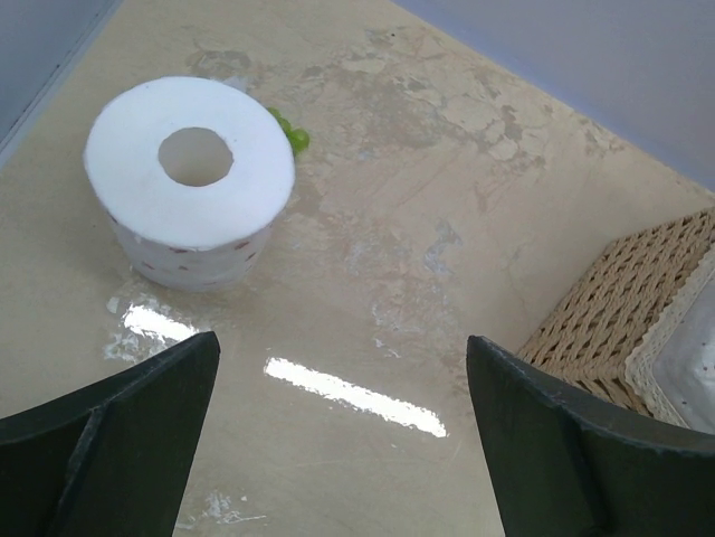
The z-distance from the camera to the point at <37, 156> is 32.0 cm.
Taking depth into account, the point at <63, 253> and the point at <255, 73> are 22.7 cm apart.
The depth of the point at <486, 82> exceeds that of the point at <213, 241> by 27.2 cm.
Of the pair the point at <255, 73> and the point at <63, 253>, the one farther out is the point at <255, 73>.
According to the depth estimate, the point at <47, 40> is 34.6 cm from the camera.
